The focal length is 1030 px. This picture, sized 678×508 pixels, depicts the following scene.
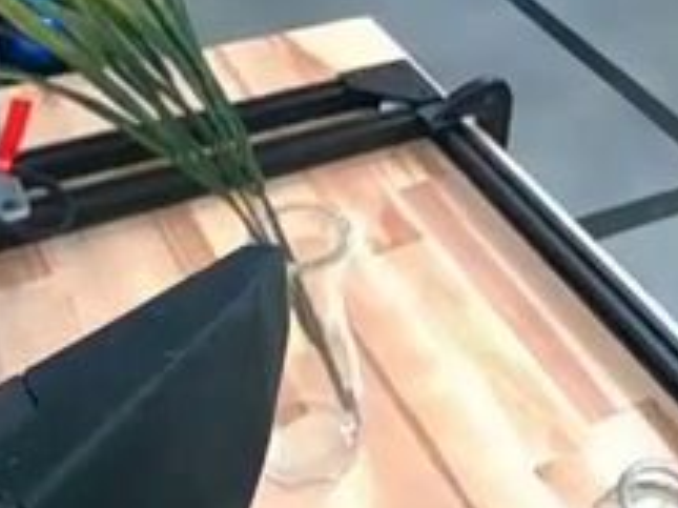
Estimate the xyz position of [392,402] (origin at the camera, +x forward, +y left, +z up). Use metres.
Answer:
(0.575, -0.031, -0.079)

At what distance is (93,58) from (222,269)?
0.294 meters

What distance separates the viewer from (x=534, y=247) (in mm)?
666

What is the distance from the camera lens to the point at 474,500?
0.527 m

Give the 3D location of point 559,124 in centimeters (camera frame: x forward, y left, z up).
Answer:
(221.0, -48.6, 28.3)

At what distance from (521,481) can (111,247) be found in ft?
0.967

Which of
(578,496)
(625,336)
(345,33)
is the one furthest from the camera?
(345,33)

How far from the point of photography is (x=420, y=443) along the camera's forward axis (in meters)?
0.555

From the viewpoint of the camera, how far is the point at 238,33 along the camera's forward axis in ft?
8.153

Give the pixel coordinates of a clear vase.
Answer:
(307, 367)

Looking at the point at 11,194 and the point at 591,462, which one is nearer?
the point at 591,462

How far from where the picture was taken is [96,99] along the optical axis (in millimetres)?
405

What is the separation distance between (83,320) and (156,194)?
106 millimetres

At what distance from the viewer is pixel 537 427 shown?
0.559 meters

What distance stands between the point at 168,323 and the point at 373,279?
0.561 metres

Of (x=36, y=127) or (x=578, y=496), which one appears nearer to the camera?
(x=578, y=496)

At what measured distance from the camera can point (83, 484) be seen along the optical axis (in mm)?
71

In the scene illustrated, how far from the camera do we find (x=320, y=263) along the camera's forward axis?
0.473 metres
